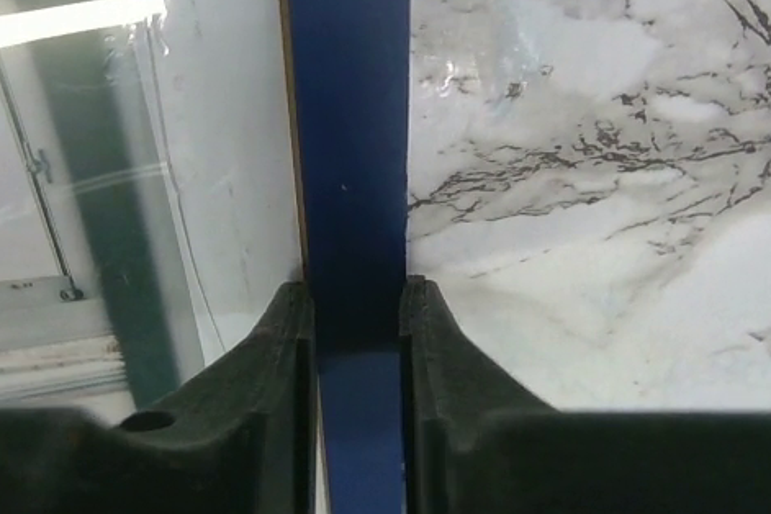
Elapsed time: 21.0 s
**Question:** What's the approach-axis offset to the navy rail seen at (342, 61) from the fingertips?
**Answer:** 1.9 centimeters.

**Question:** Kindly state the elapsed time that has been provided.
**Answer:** The elapsed time is 21.0 s.

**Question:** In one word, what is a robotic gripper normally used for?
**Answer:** Grasping

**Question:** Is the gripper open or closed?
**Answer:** The gripper is partly open, with its jaws on either side of an object.

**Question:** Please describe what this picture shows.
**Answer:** The picture shows a long dark blue strip between two dark gripper jaws, with a white, dark-veined marble-patterned surface on the right and a pale, glossy, reflective surface on the left.

